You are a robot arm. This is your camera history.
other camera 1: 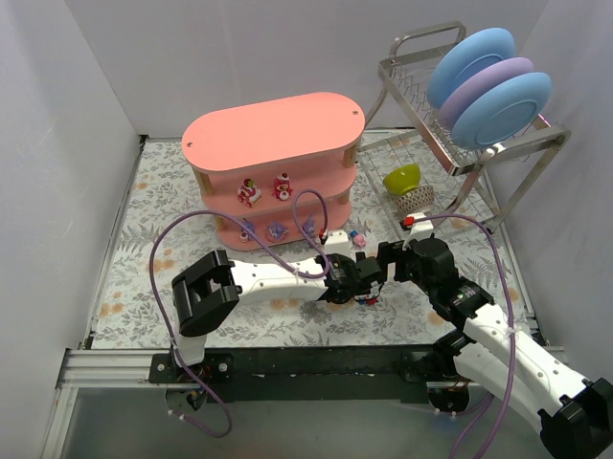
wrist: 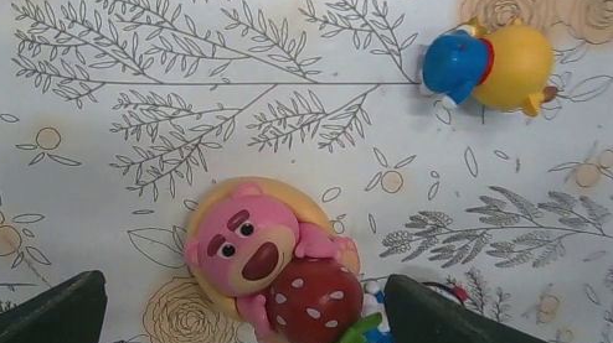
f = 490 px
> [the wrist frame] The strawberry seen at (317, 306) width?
0.027 m or so.
